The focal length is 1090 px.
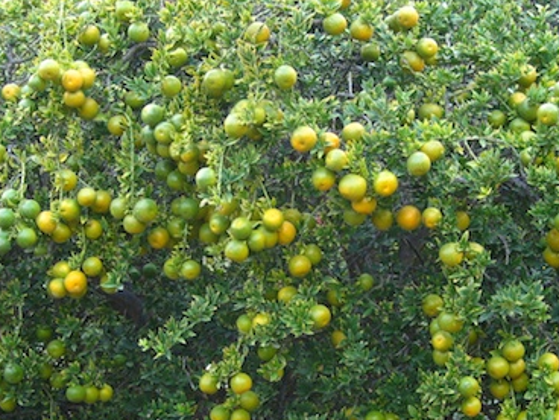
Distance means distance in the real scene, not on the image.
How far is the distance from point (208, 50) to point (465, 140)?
2.34ft

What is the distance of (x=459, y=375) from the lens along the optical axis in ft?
9.11

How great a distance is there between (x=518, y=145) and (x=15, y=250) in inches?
57.2

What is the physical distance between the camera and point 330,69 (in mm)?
3164

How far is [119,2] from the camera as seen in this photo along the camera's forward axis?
306 cm

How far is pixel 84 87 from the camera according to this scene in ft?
9.43

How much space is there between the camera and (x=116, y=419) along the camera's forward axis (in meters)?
3.45

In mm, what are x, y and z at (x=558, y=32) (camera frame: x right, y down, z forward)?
(985, -622, 3890)

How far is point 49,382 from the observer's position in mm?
3326

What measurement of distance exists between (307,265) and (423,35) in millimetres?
852

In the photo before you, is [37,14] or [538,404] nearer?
[538,404]

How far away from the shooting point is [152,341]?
2.99m

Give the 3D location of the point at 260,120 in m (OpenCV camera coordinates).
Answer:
(-0.05, -0.21, 2.70)

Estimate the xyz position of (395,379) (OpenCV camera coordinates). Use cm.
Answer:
(33, 48, 305)

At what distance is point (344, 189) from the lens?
8.64 feet

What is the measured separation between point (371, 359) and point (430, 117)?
26.4 inches

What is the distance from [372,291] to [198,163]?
71 cm

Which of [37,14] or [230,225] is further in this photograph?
[37,14]

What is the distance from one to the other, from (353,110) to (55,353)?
112 cm

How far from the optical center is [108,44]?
9.80 ft
